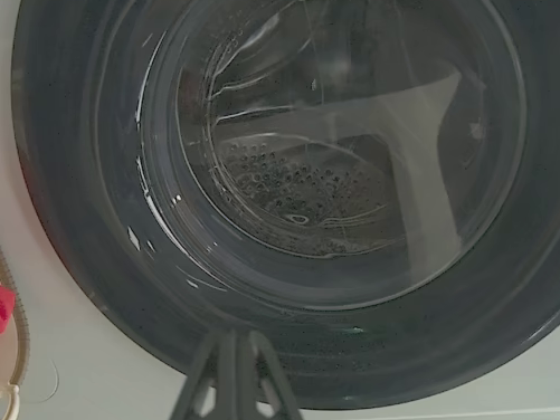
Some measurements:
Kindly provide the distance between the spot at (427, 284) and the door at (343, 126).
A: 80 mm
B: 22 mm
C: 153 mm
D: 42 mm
C: 153 mm
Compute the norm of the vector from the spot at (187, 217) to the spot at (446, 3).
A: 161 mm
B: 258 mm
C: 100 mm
B: 258 mm
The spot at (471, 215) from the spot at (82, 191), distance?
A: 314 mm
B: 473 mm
A: 314 mm
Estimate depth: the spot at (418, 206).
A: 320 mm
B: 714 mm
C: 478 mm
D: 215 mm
C: 478 mm
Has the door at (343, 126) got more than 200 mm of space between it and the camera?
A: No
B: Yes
B: Yes
